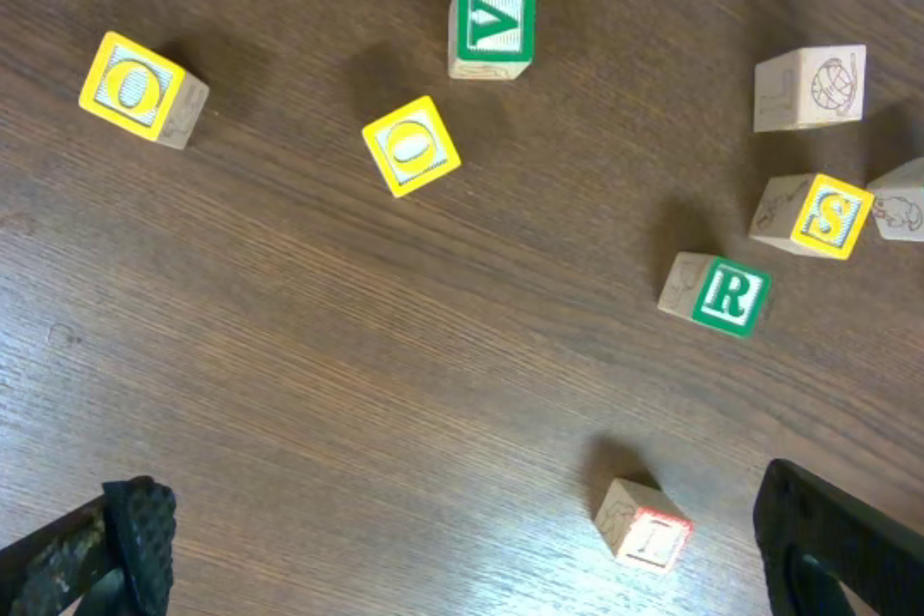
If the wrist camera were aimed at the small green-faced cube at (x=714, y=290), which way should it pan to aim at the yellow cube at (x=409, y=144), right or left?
Left.
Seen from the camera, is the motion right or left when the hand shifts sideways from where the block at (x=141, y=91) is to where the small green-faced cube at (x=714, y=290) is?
Right.
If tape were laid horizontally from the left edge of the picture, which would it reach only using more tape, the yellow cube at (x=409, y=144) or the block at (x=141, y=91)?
The yellow cube.
